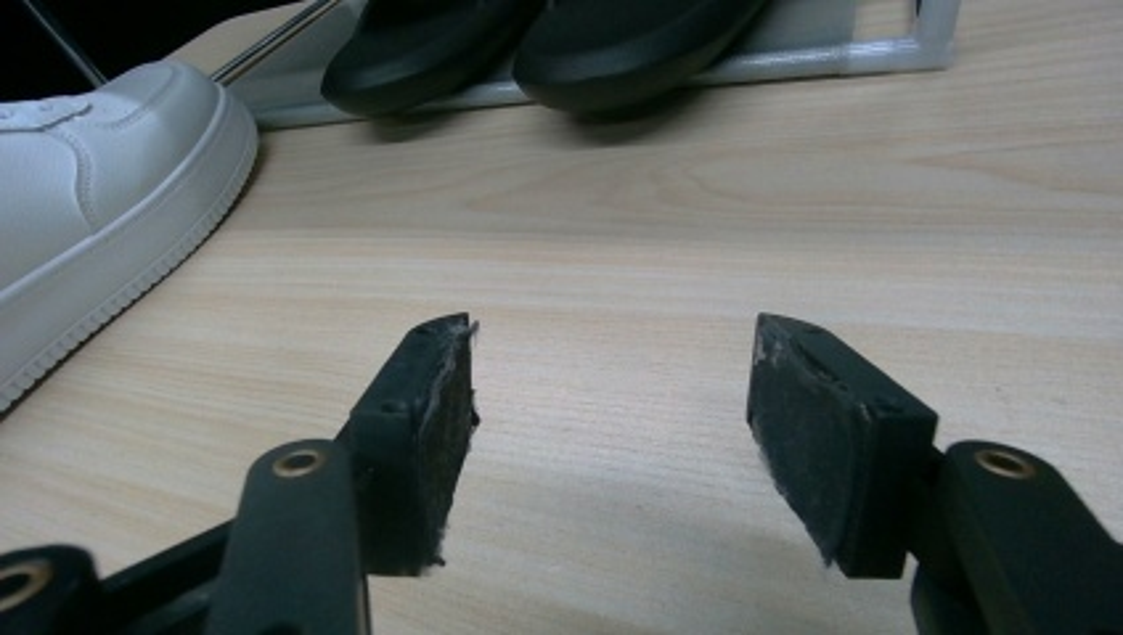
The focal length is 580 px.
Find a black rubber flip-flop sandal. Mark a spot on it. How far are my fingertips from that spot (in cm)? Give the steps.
Where the fingertips would meet: pixel (606, 350), depth ~ 11.2 cm
Black rubber flip-flop sandal: pixel (605, 54), depth ~ 20.5 cm
Ahead = object depth - fingertip depth = 20.5 - 11.2 = 9.3 cm
Right of the fingertips ~ 0.7 cm
Down from the fingertips ~ -10.0 cm
Distance = sqrt(ahead**2 + right**2 + down**2) = sqrt(9.3**2 + 0.7**2 + (-10.0)**2) = 13.7 cm
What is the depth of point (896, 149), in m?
0.185
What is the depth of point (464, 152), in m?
0.264
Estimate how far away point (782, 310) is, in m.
0.153
